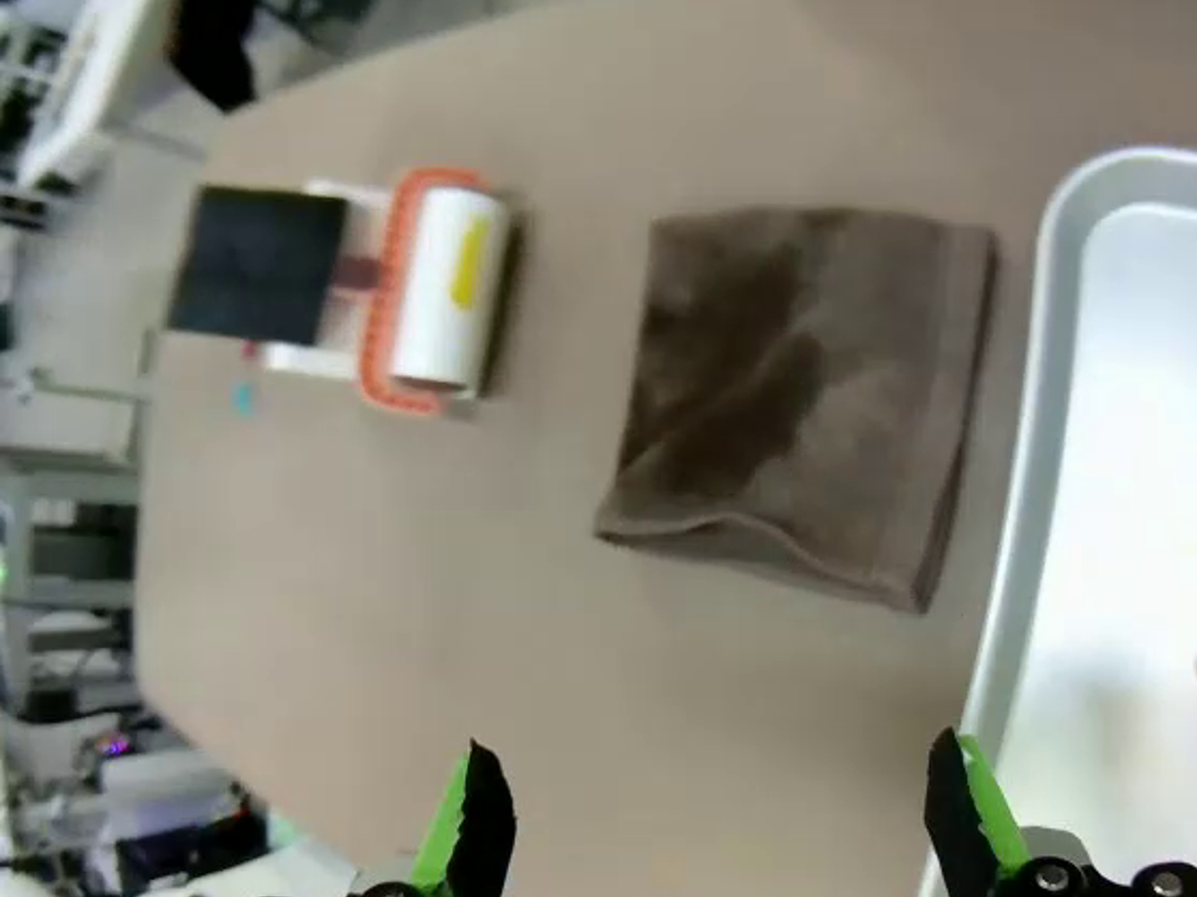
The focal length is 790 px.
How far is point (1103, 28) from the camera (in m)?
0.274
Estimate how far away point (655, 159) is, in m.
0.384
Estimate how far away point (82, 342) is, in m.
2.702
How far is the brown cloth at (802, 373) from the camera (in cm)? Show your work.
True size ≈ 16.2 cm
Opposite edges: (764, 568), (834, 210)
Size in pixels = √((834 - 764)² + (568 - 210)²) = 365 px
Depth = focal length · true size / size in pixels = 790 · 16.2 / 365 = 35.1 cm
